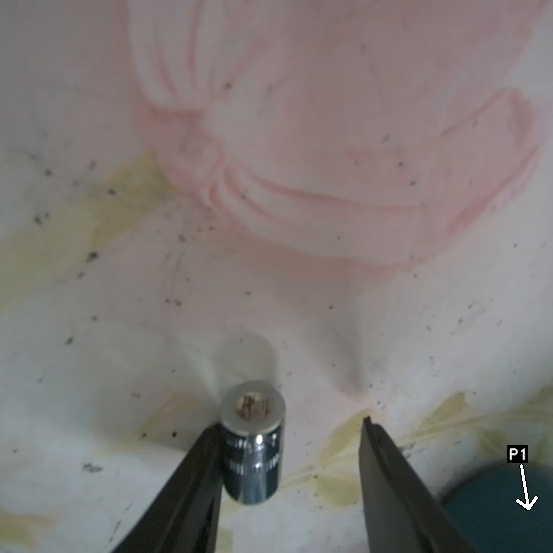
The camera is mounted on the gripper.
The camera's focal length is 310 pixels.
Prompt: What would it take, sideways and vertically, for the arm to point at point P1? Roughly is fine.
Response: Right 10 cm, down 5 cm

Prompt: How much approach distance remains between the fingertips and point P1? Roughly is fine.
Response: 1 cm

